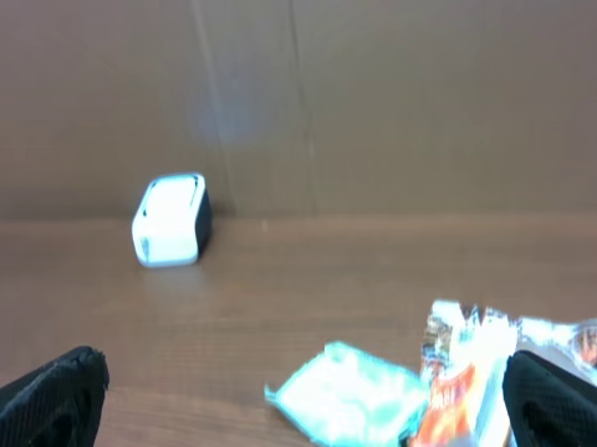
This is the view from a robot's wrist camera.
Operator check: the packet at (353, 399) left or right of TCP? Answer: From what I can see, right.
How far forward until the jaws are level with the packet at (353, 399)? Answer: 138 millimeters or so.
